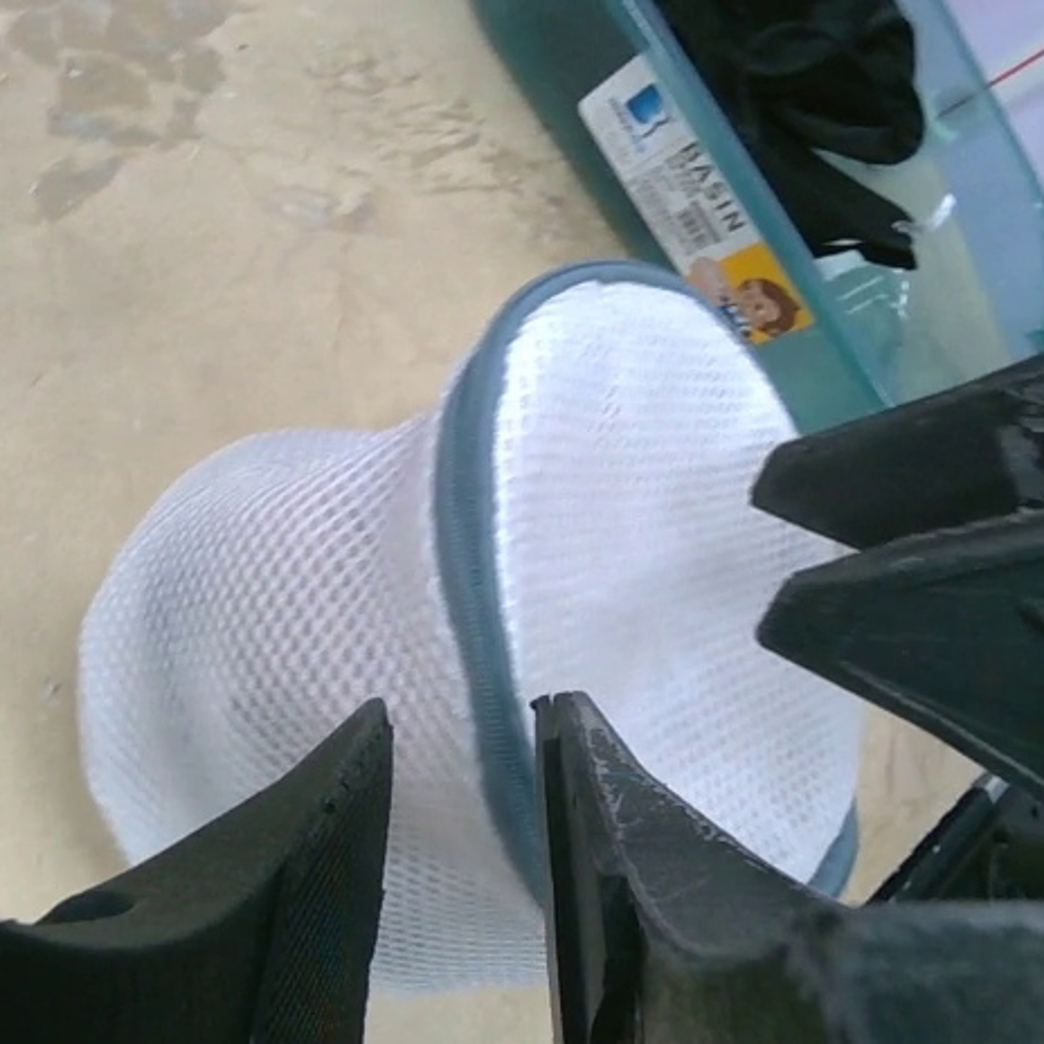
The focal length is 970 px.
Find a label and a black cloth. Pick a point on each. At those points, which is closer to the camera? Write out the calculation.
Label: pixel (678, 190), depth: about 38.9 cm
Black cloth: pixel (804, 61), depth: about 44.9 cm
Comparison: 38.9 < 44.9
Answer: label
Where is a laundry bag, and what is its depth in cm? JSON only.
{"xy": [471, 561], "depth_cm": 16.6}
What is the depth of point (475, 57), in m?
0.405
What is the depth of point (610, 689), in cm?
20.0
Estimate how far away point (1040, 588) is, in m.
0.133
